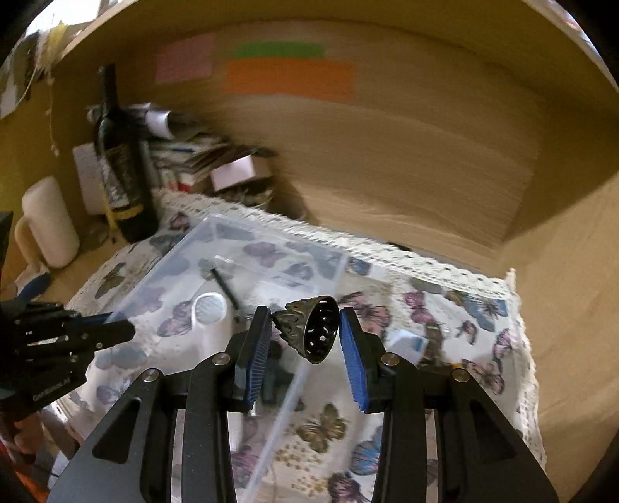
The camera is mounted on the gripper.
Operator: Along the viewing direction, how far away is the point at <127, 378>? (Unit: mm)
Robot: 166
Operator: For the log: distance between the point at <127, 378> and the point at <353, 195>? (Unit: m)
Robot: 0.396
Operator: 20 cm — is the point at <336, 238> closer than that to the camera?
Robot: no
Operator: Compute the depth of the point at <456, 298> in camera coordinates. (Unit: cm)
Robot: 28.8
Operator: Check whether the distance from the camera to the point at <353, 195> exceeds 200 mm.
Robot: yes
